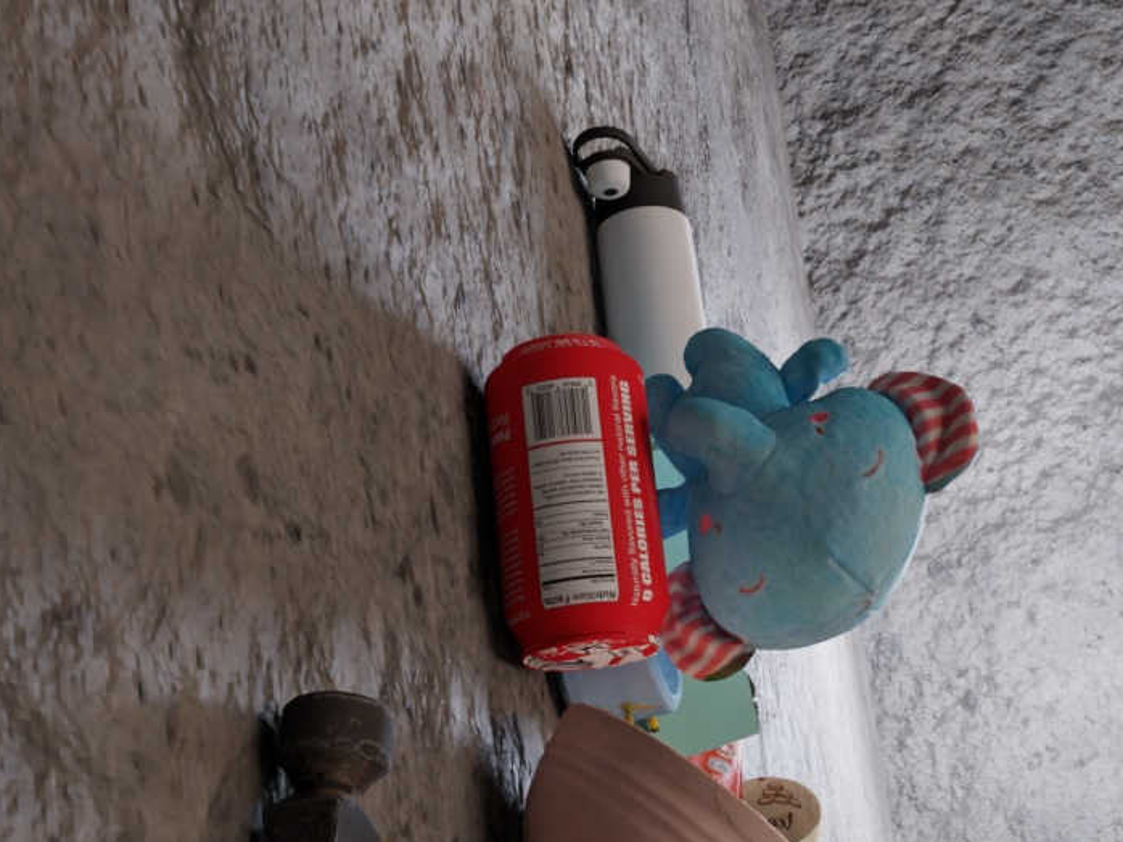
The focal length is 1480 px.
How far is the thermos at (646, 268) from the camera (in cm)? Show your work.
Edge pixels: (616, 127), (666, 375)
Actual size across the view: about 16.5 cm
Size in the image = sqrt((666 - 616)^2 + (375 - 127)^2) = 253 px
Distance = focal length * actual size / size in the image = 1480 * 16.5 / 253 = 96.5 cm
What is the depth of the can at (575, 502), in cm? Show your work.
Edge pixels: (561, 334), (590, 669)
Actual size across the view: about 15.3 cm
Size in the image = sqrt((590 - 561)^2 + (669 - 334)^2) = 336 px
Distance = focal length * actual size / size in the image = 1480 * 15.3 / 336 = 67.4 cm
